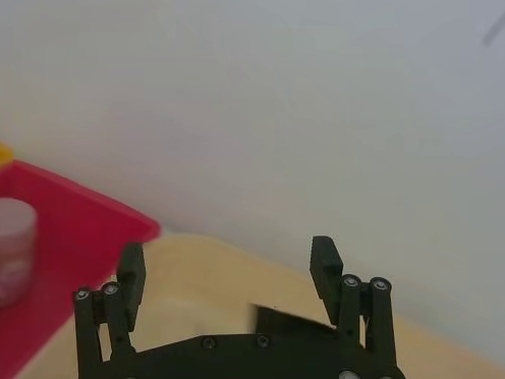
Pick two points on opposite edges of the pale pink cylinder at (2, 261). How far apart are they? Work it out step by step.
True size ≈ 9.0 cm
Endpoints: (2, 198), (2, 306)
Size in the image = 306 - 198 = 108 px
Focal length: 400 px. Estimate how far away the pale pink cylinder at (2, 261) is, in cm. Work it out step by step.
Depth = focal length · true size / size in the image = 400 · 9.0 / 108 = 33.3 cm
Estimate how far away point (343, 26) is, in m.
0.364
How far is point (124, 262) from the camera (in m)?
0.157
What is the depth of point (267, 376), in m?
0.101
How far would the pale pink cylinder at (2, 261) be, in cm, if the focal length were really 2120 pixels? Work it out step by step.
Depth = focal length · true size / size in the image = 2120 · 9.0 / 108 = 176.7 cm
